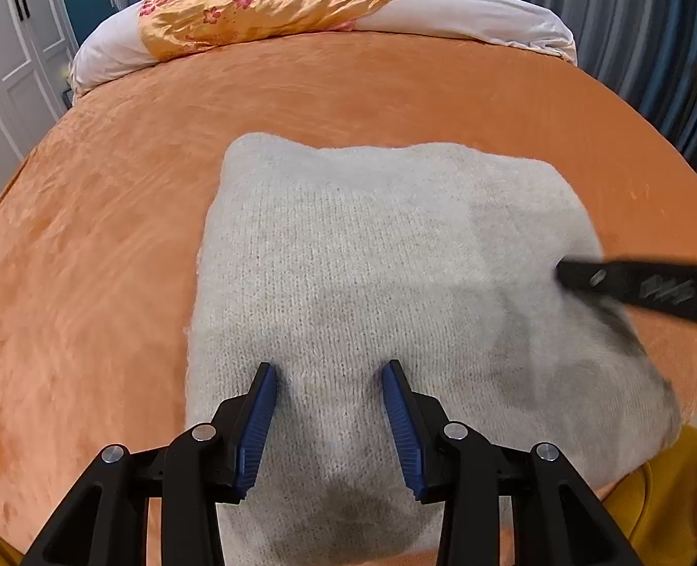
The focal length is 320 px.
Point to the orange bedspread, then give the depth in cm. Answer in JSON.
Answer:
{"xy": [73, 283], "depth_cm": 21.5}

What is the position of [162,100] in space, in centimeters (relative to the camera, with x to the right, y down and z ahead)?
(-34.2, -35.0, 44.9)

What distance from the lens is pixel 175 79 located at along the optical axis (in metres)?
0.519

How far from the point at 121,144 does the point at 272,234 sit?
0.416 meters

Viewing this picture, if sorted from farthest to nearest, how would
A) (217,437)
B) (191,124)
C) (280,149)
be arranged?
(191,124)
(280,149)
(217,437)

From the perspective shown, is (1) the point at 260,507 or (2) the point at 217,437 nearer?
(2) the point at 217,437

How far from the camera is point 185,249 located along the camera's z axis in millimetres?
232

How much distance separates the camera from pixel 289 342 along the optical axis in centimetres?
12.2

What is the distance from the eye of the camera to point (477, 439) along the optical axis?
0.226ft

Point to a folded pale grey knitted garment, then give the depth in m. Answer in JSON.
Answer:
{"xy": [381, 308], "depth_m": 0.133}

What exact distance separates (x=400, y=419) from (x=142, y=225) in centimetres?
28.2

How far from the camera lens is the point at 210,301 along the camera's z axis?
5.38 inches

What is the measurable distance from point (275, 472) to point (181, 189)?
27.9 cm

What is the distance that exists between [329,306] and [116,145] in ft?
1.559

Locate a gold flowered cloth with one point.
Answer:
[258, 6]

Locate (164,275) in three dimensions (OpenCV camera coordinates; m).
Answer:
(-0.143, -0.007, 0.217)

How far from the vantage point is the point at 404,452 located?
78 mm

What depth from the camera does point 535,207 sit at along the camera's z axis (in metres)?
0.175

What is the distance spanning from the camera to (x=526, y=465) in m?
0.063

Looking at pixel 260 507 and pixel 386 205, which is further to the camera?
pixel 386 205
